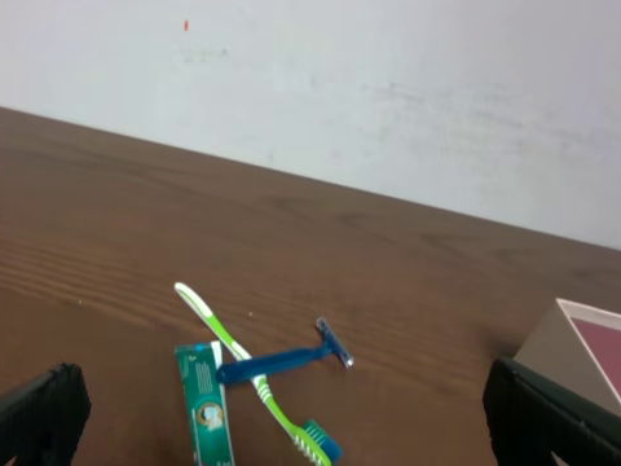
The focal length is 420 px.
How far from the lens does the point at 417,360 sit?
1.166 ft

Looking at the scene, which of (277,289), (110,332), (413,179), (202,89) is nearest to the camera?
(110,332)

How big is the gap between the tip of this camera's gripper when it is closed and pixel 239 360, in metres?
0.213

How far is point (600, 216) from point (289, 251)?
18.68 inches

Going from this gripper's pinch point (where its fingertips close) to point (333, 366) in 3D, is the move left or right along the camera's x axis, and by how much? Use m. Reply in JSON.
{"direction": "right", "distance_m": 0.026}

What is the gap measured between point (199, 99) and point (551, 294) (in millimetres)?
505

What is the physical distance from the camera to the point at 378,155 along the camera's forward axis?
0.600 meters

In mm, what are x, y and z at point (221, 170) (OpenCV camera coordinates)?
(-124, -87, 579)

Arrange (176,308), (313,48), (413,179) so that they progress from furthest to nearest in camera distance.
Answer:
(413,179)
(313,48)
(176,308)

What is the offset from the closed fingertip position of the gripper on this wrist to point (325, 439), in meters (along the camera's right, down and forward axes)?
(0.018, 0.094, 0.166)

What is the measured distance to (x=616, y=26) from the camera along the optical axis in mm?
504

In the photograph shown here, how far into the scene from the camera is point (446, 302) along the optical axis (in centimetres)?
43.7

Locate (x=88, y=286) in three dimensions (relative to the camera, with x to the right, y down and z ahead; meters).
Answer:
(-0.183, 0.044, 0.332)

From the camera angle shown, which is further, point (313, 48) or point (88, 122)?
point (88, 122)

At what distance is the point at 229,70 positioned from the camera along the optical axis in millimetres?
551

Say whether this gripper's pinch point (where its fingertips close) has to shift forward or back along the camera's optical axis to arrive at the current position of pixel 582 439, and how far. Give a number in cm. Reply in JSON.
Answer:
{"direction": "back", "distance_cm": 2.5}

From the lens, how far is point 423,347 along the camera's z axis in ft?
1.218

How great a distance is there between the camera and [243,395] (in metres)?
0.281

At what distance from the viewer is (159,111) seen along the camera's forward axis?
1.923 ft

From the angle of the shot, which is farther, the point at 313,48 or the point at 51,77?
the point at 51,77

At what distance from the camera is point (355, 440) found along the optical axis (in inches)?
10.89

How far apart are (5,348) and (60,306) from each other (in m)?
0.049

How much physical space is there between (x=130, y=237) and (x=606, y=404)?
38.5 cm

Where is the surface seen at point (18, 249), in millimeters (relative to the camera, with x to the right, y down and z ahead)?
(-257, 14, 348)

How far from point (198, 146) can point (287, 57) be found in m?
0.182

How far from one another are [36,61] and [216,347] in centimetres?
52.2
